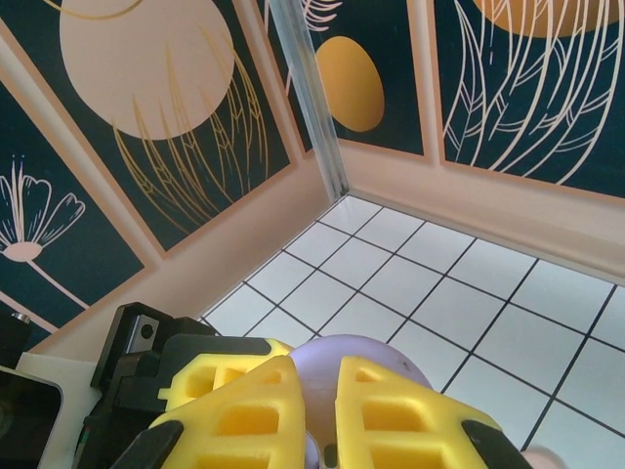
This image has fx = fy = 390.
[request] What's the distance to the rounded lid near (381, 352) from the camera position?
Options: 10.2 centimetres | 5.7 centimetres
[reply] 10.2 centimetres
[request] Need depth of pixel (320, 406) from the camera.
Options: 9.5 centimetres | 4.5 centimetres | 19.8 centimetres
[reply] 9.5 centimetres
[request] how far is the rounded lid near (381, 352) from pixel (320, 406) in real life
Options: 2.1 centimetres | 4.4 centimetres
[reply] 2.1 centimetres
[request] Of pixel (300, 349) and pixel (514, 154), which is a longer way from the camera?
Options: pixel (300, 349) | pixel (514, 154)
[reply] pixel (514, 154)
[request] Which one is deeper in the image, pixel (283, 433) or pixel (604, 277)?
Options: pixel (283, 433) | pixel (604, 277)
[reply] pixel (604, 277)
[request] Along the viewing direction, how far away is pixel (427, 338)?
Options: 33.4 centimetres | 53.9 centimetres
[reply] 53.9 centimetres
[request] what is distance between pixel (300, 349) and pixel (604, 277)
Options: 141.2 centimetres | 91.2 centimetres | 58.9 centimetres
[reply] 58.9 centimetres
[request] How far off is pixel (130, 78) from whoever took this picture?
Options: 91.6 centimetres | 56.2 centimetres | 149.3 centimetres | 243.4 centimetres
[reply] 56.2 centimetres
